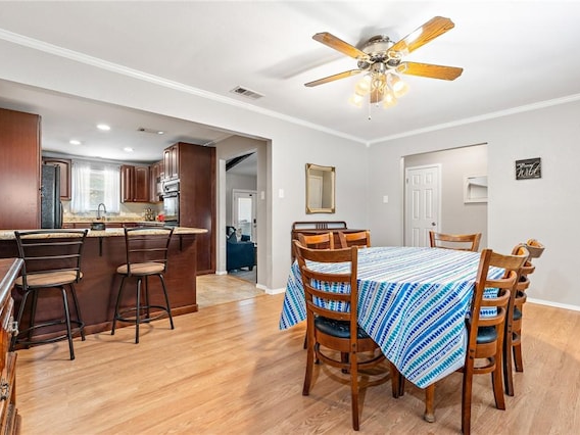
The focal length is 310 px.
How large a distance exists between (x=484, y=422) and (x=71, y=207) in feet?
25.1

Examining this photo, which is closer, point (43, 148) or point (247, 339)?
point (247, 339)

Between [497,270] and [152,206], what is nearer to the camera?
[497,270]

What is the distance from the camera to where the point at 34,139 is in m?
3.60

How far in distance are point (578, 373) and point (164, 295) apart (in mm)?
3185

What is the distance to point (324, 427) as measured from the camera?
1.53m

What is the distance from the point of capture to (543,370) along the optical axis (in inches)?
81.7

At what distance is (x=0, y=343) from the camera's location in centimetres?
93

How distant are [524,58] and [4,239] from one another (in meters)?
4.35

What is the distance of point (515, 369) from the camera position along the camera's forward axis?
82.1 inches

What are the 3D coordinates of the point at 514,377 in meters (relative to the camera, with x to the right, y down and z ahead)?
(1.45, 1.03, 2.00)

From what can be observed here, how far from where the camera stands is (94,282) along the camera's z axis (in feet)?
9.02

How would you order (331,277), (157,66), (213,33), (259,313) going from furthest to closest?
(259,313)
(157,66)
(213,33)
(331,277)

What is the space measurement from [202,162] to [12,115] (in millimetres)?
2505

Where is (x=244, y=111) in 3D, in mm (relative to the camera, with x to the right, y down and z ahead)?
(-543, -1261, 3693)

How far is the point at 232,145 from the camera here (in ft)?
16.5

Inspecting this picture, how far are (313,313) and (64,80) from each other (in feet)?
8.72

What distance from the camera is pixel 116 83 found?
274 centimetres

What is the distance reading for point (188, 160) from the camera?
5249 mm

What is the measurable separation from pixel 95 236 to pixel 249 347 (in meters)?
1.63

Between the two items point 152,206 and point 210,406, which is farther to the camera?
point 152,206

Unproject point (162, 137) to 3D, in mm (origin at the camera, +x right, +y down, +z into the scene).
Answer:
(-2092, -1319, 5092)

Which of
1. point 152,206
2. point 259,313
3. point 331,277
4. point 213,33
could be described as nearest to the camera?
point 331,277
